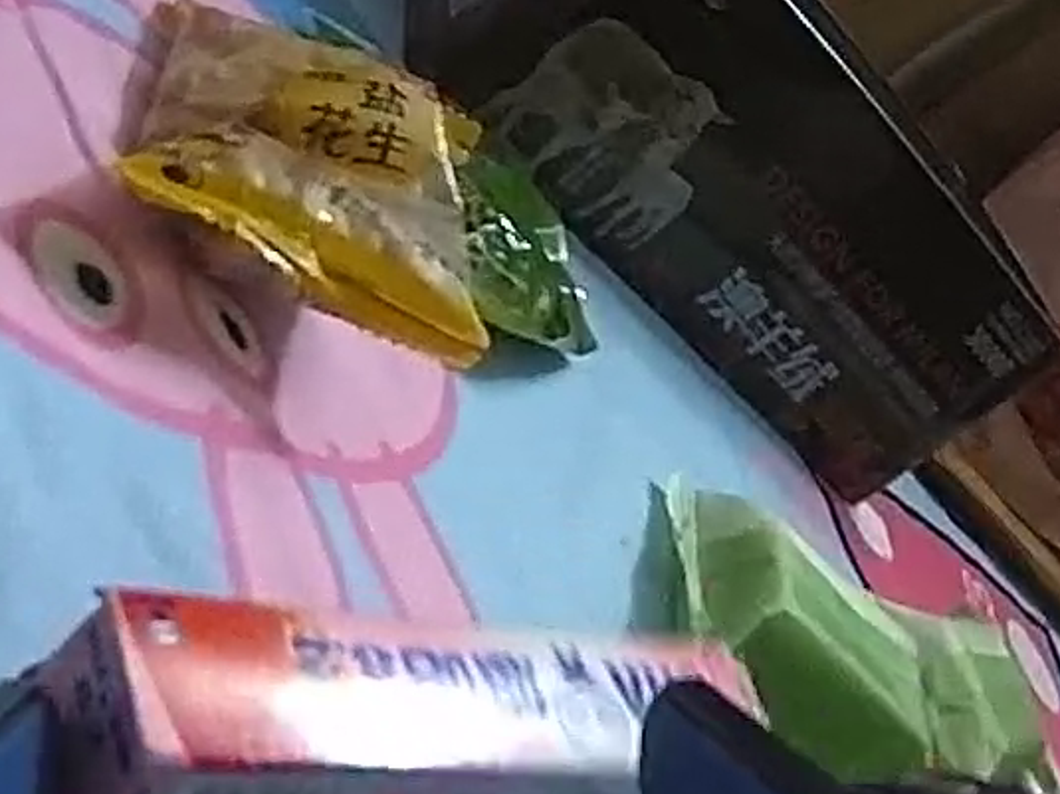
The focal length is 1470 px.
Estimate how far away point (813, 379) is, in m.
0.40
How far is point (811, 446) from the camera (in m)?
0.42
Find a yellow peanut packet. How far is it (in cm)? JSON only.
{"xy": [319, 181], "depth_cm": 22.6}
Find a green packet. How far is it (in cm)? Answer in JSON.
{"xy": [518, 256], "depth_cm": 30.2}
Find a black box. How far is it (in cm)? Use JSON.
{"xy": [738, 139], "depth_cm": 36.2}
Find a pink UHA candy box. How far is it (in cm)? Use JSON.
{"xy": [383, 723], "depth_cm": 15.1}
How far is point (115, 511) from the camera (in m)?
0.19
